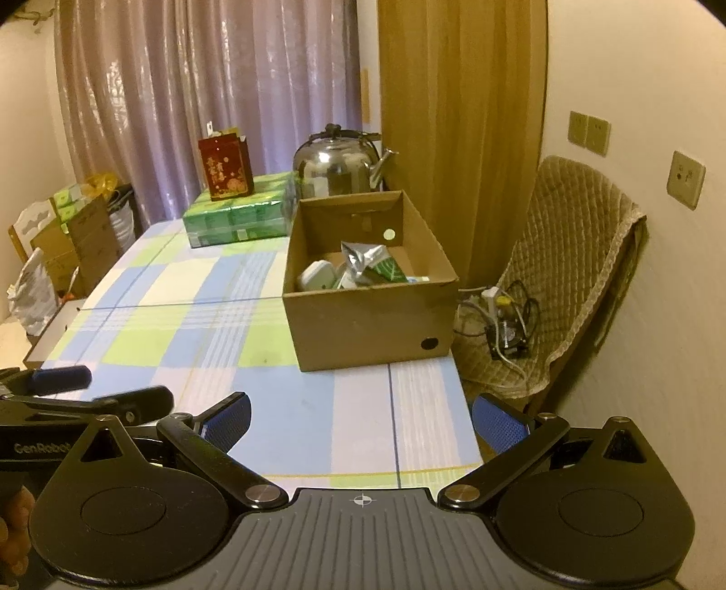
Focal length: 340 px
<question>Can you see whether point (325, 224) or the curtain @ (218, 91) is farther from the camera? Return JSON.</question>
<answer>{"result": "curtain @ (218, 91)"}</answer>
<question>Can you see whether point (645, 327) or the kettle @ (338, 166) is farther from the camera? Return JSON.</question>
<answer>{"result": "kettle @ (338, 166)"}</answer>
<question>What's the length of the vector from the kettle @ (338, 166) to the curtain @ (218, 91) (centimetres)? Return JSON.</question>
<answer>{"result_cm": 114}</answer>
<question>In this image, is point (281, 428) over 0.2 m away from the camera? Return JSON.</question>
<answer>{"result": true}</answer>
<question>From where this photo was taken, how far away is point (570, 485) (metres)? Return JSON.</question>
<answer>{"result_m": 0.05}</answer>
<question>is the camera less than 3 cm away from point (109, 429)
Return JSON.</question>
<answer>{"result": false}</answer>
